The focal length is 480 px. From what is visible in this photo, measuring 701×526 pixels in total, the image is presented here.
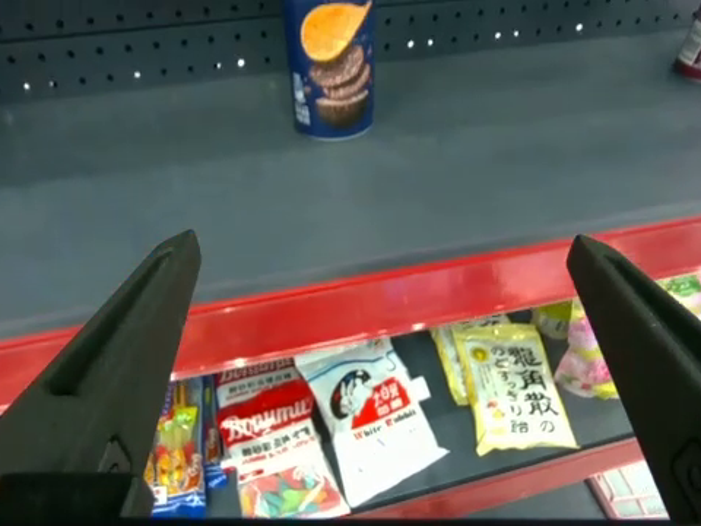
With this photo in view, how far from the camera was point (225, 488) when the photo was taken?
584 millimetres

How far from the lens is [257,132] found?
0.399m

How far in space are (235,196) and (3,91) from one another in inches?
11.33

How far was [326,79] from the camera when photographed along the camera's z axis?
0.350 meters

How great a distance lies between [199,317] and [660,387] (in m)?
0.216

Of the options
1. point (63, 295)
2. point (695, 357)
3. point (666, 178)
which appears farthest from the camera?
point (666, 178)

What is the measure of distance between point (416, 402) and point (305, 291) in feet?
1.385

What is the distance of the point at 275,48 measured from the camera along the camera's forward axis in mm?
475

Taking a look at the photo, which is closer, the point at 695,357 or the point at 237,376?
the point at 695,357

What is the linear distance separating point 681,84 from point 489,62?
179 mm

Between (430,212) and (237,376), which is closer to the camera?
(430,212)

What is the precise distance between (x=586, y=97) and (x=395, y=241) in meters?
0.274

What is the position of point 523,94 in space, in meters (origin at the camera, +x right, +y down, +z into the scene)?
(0.158, -0.154, 0.441)

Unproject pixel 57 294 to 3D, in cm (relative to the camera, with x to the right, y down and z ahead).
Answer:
(-16.3, 1.8, 26.7)

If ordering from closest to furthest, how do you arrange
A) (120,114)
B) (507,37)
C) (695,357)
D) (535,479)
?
(695,357)
(120,114)
(507,37)
(535,479)

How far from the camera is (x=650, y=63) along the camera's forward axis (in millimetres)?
493

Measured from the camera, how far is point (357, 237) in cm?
29.3

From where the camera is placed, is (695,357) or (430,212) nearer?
(695,357)

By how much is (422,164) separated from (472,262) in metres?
0.105

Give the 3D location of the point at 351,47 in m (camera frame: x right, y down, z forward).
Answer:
(0.001, -0.149, 0.336)

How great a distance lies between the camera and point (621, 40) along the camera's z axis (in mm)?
546

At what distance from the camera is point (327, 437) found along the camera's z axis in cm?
61.9

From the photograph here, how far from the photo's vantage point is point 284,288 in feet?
0.870
